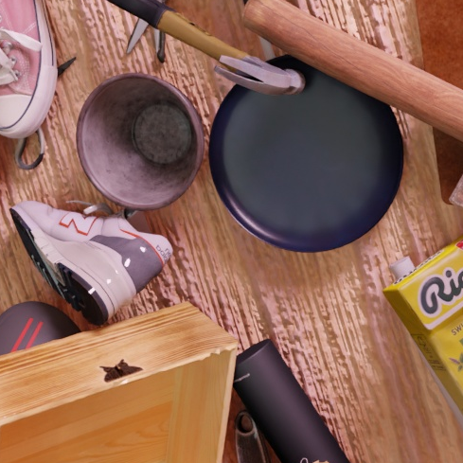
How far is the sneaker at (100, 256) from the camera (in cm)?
96.3
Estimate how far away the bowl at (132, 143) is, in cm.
92.9
